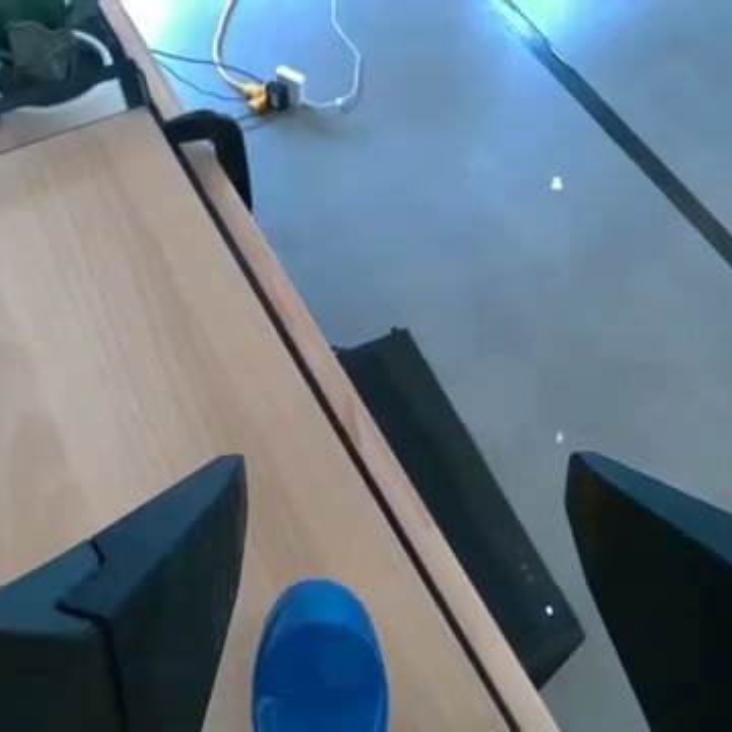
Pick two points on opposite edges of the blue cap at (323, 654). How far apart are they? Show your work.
Real size ≈ 3.7 cm
Opposite edges: (257, 654), (381, 654)
Size in pixels = 381 - 257 = 124 px
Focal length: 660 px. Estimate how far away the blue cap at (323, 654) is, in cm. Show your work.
Depth = focal length * real size / size in pixels = 660 * 3.7 / 124 = 19.7 cm
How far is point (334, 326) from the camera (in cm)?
150.9
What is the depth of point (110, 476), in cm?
30.1
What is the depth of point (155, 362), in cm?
32.8
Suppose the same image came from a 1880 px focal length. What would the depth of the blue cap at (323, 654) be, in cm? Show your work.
Depth = focal length * real size / size in pixels = 1880 * 3.7 / 124 = 56.1 cm
